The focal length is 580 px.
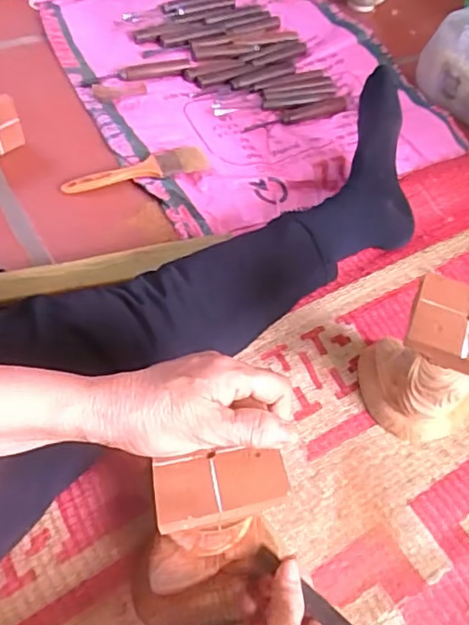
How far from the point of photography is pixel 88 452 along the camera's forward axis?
0.502 meters

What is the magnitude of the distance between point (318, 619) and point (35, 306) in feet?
1.047

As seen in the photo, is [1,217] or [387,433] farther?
[1,217]

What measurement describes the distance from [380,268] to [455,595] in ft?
1.146

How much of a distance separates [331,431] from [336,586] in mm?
136

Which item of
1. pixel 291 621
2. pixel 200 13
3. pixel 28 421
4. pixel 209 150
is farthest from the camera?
pixel 200 13

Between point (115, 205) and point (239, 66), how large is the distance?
0.343 meters

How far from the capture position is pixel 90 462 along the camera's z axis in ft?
1.671

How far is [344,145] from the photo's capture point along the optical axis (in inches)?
30.97

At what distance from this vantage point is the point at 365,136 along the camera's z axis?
65.7cm

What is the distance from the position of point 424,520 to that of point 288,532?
0.122 meters

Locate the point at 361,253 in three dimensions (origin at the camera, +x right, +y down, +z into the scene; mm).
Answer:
(153, -71, 678)

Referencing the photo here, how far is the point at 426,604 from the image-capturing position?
45.8 cm

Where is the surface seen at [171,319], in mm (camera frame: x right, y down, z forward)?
(-53, 6, 502)

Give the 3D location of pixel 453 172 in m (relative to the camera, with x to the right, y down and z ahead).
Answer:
(0.297, -0.190, 0.756)

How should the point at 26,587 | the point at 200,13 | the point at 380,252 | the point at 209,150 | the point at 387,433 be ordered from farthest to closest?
1. the point at 200,13
2. the point at 209,150
3. the point at 380,252
4. the point at 387,433
5. the point at 26,587

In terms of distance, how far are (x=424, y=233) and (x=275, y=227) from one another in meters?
0.208

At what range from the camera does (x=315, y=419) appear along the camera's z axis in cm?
55.4

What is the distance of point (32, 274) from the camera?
0.601 m

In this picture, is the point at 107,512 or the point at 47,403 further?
the point at 107,512

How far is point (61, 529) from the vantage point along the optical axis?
19.24 inches

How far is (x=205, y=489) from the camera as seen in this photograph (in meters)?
0.338
